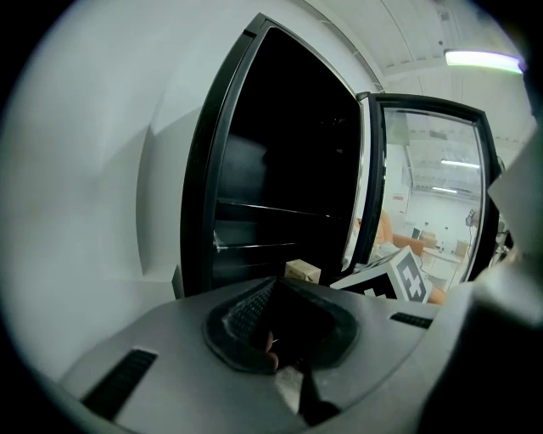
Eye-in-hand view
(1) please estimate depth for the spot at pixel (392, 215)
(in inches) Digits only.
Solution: 64.4
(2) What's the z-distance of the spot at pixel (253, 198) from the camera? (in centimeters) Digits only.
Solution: 45.9
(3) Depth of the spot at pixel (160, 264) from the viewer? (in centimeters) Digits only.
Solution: 36.0
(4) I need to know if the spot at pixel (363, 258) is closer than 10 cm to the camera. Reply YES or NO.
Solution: NO.
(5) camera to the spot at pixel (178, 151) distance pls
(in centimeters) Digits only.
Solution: 34.1
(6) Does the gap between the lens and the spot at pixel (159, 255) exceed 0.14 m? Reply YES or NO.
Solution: YES.
